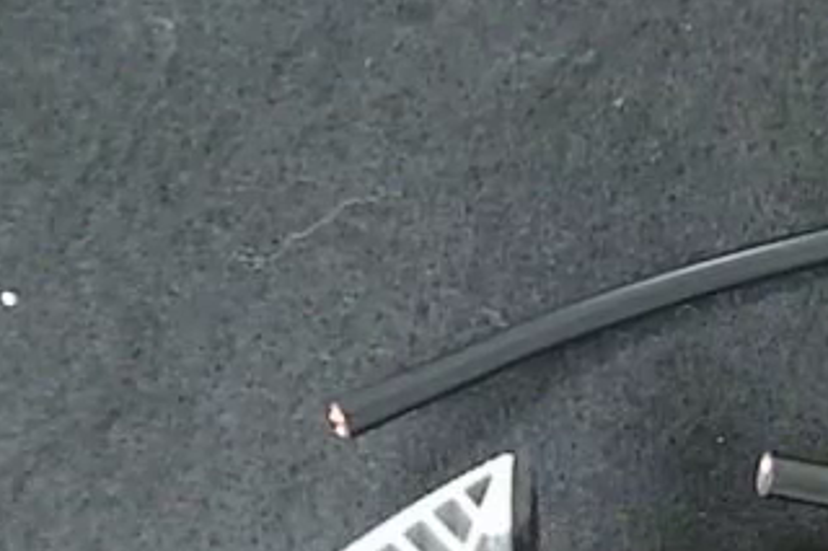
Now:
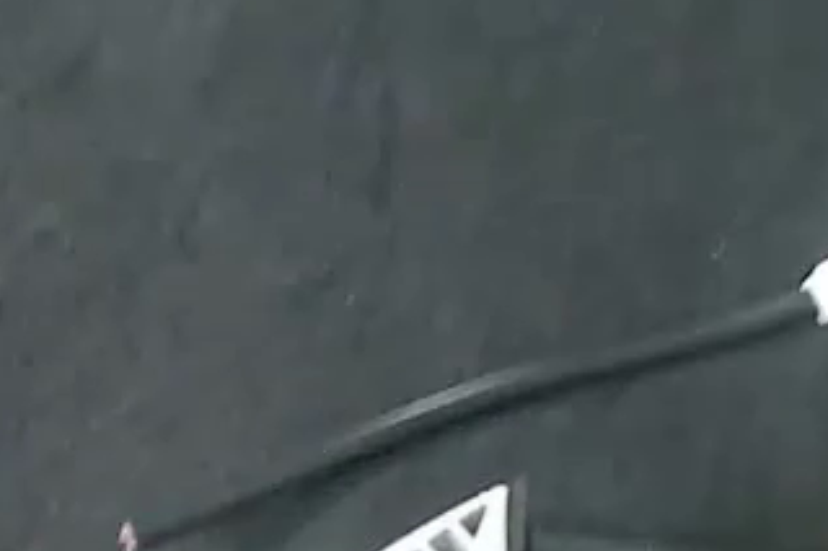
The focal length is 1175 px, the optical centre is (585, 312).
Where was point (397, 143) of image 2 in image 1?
out of view
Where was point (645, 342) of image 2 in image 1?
out of view
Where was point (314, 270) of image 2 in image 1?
[572, 54]
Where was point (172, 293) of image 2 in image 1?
[389, 70]
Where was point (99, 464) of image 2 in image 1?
[298, 290]
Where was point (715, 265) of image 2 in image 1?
out of view
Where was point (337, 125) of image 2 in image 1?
out of view
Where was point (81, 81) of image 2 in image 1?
out of view
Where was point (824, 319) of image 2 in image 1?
out of view
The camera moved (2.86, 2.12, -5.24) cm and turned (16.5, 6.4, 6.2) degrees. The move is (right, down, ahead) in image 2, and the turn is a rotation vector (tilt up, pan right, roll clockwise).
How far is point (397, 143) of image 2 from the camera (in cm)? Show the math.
In image 1: out of view, so can't triangulate
Estimated depth ≈ 22.9 cm
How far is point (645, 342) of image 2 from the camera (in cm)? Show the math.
In image 1: out of view, so can't triangulate
Estimated depth ≈ 21.7 cm
